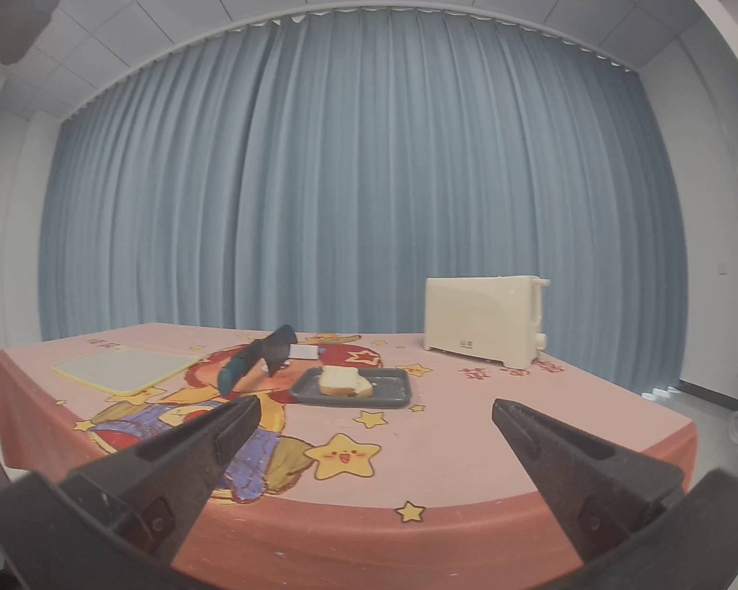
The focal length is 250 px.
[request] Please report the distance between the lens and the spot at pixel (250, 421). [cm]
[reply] roughly 8.7 cm
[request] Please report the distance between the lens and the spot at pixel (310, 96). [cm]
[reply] roughly 115.4 cm
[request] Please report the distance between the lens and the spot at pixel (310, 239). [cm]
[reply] roughly 119.9 cm
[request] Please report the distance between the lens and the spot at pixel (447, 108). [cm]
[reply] roughly 109.4 cm
